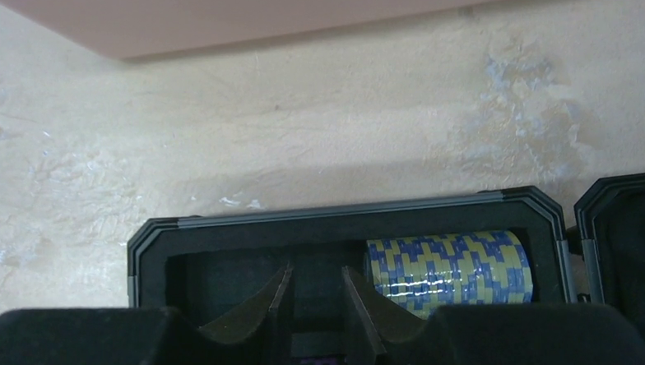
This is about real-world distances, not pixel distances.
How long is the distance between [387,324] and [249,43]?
0.692ft

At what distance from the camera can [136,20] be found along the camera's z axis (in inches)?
7.27

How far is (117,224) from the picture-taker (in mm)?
227

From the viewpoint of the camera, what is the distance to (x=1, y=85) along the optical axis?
0.793 feet

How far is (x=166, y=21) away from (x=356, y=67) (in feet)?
0.375

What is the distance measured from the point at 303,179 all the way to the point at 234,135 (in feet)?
0.177

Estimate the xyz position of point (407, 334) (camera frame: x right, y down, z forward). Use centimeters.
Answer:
(1.7, 3.0, 7.1)

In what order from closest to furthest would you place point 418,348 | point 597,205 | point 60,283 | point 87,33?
point 418,348 → point 597,205 → point 87,33 → point 60,283

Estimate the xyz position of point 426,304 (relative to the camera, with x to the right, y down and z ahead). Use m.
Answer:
(0.043, 0.051, 0.149)

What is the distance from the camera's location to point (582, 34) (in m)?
0.227

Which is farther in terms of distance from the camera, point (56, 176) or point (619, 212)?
point (56, 176)

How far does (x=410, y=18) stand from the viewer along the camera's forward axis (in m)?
0.234

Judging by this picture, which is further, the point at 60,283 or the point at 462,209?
the point at 60,283

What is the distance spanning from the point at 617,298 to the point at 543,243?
0.040 metres

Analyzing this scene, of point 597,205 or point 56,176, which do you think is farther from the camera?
point 56,176

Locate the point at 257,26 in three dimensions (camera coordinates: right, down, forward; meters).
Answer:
(-0.039, -0.092, 0.210)

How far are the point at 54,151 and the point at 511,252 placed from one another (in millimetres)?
276

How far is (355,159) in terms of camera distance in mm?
225

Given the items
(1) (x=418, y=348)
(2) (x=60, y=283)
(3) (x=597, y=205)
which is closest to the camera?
(1) (x=418, y=348)

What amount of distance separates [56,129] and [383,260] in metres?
0.231

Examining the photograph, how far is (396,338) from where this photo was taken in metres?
0.065

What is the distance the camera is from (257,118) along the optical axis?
0.231 meters

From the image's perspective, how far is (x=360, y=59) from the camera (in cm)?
23.2
